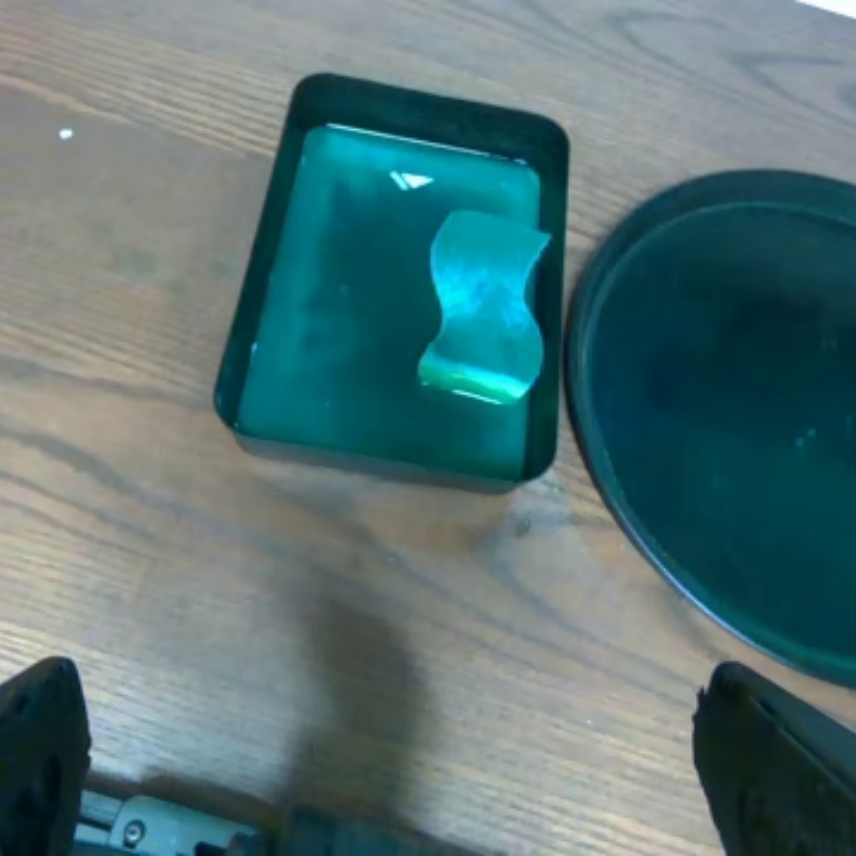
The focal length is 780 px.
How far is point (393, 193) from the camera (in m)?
0.525
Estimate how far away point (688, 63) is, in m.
0.620
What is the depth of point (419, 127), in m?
0.537
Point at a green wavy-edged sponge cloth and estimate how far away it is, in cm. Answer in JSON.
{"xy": [479, 360], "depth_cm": 44.7}
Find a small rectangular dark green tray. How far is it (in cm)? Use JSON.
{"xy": [343, 103], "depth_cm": 52.8}
